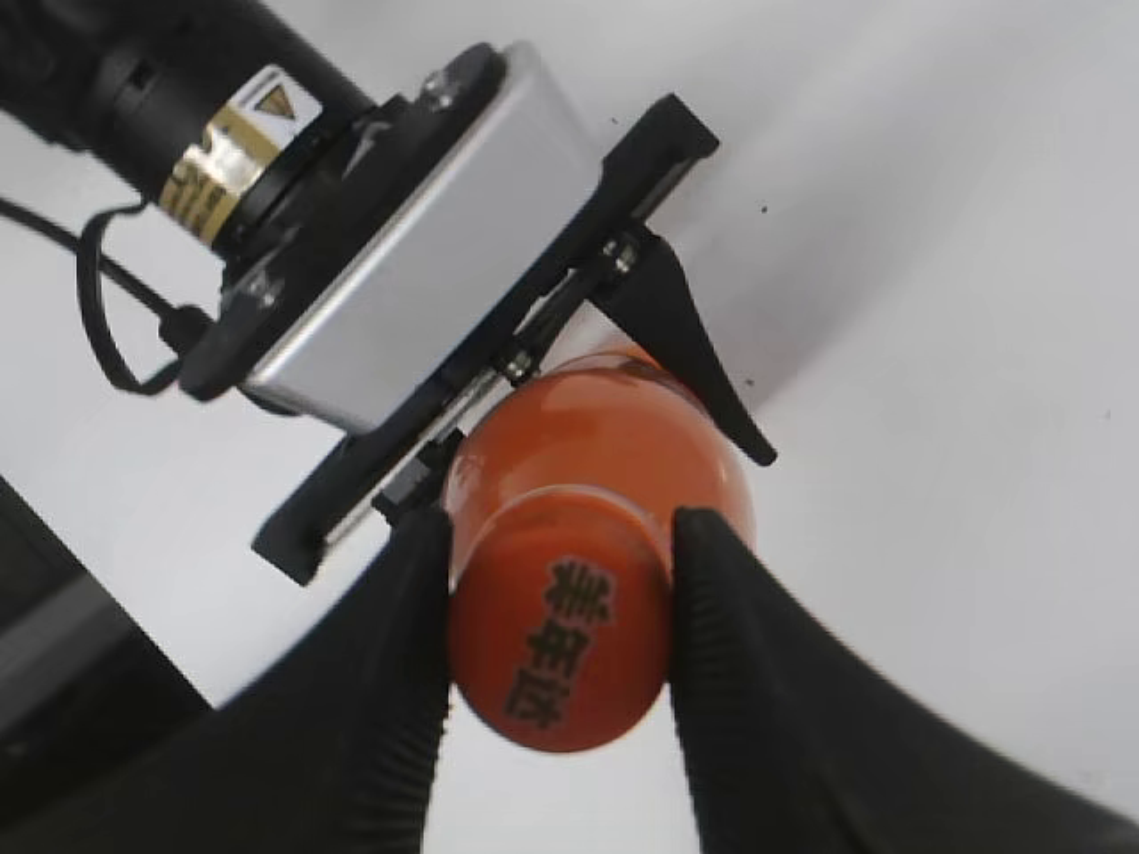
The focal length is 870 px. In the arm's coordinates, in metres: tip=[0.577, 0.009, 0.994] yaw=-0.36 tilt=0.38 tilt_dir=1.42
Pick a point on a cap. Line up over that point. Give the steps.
Cap: at (561, 621)
Where the gripper would land: (564, 578)
Error right in the picture ≈ 0.001 m
Error up in the picture ≈ -0.001 m
Picture right, in the arm's axes = (cos(yaw), sin(yaw)) = (cos(-0.36), sin(-0.36)) = (0.936, -0.352)
Picture up, in the arm's axes = (-sin(yaw), cos(yaw)) = (0.352, 0.936)
Move = error right × picture right + error up × picture up = 0.001 × (0.936, -0.352) + (-0.001) × (0.352, 0.936) = (0.001, -0.001) m
Target = tip + move = (0.577, 0.009) + (0.001, -0.001) = (0.578, 0.008) m
Length of the move = √(0.001² + (-0.001)²) = 0.001 m
Lined up to begin with (within 0.02 m)? 0.001 < 0.02, so yes
